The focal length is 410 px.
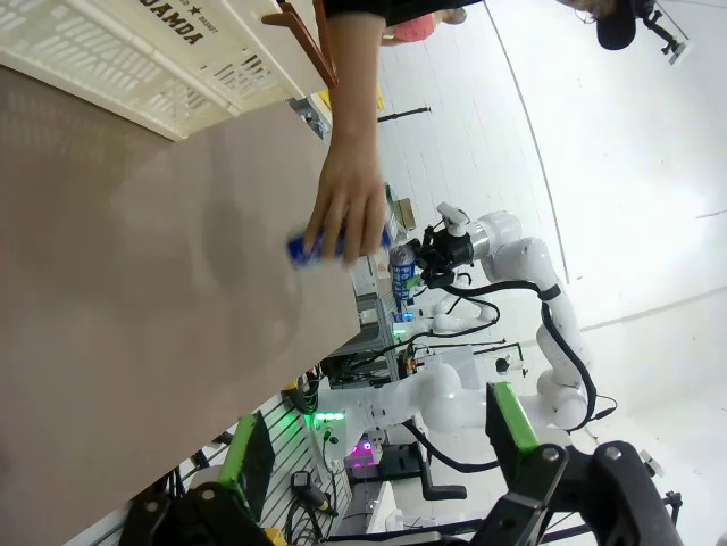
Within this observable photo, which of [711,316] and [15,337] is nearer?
[15,337]

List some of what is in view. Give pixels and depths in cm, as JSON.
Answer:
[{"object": "basket", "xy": [138, 51], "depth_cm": 25.4}]

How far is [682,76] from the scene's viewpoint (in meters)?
3.279

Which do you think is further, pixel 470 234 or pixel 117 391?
pixel 470 234

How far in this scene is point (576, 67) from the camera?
369.2cm

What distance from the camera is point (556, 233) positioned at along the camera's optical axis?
3.995 m

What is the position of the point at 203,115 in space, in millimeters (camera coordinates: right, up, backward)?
(-175, 178, -401)

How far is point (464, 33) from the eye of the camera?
13.129 feet

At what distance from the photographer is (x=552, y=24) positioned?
3.696 m

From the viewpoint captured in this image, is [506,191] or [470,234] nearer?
[470,234]

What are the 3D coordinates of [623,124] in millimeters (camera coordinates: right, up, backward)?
(2788, 1669, -3611)

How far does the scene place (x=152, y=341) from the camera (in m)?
0.354

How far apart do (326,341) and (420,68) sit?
13.776ft

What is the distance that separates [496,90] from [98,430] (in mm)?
4623

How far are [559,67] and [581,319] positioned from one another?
9.059ft

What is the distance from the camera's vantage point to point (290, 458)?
0.879 meters

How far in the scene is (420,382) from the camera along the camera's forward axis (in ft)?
3.336

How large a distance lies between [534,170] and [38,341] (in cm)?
443.9
